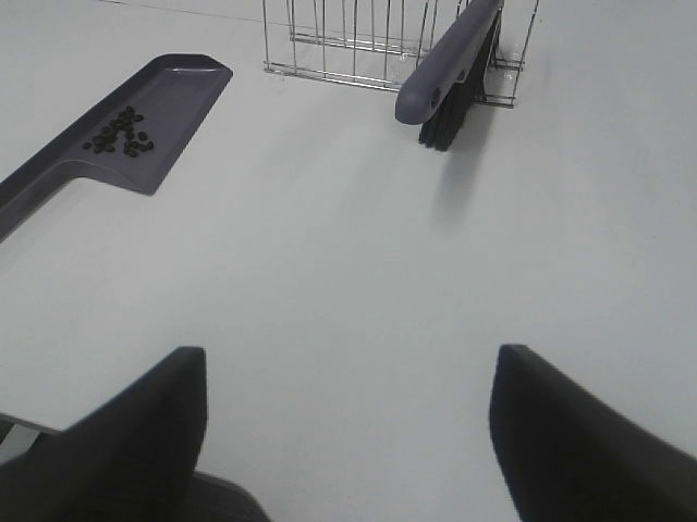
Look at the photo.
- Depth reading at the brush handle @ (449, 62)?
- 17.7 in
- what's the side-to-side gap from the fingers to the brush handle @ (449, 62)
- Right by 3.6 in
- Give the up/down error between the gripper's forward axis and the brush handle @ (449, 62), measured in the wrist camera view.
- Up by 2.0 in
